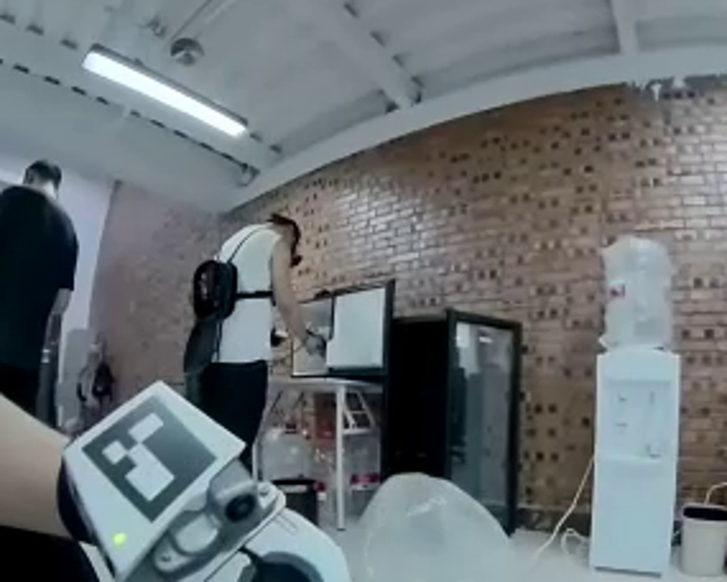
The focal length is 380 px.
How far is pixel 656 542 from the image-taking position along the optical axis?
836 millimetres

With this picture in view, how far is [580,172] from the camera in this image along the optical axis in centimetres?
178.3

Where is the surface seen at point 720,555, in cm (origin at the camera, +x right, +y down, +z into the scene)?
(117.2, 85.5, 70.1)

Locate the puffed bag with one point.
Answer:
(434, 529)

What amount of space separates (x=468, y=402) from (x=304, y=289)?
1.590m

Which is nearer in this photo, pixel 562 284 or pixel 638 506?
pixel 638 506

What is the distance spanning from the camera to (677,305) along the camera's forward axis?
1.319 meters

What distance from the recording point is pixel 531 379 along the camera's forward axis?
1.659 m

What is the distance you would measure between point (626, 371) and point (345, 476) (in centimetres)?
144.5

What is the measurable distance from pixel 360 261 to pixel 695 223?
189.1 centimetres

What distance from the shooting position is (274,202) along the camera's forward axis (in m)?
3.412

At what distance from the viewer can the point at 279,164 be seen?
3507 mm

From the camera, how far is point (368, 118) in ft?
9.605

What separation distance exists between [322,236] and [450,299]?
116.5 cm

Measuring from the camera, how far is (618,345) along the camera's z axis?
1.167 m

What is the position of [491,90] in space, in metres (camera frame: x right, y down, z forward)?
(0.683, -1.261, 2.293)

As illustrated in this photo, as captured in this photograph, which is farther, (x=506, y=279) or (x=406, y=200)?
(x=406, y=200)

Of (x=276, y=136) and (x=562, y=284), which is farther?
(x=276, y=136)
